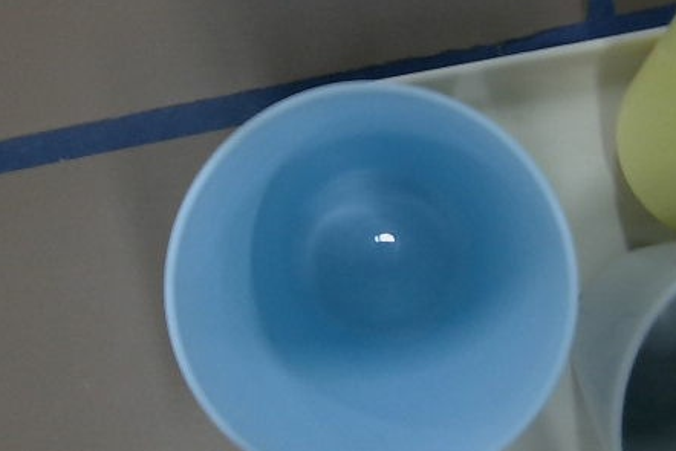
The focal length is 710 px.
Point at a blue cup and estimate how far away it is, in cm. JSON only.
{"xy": [373, 285], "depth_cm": 20.7}
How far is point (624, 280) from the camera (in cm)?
17.6
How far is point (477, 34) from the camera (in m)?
0.212
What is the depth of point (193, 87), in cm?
21.3
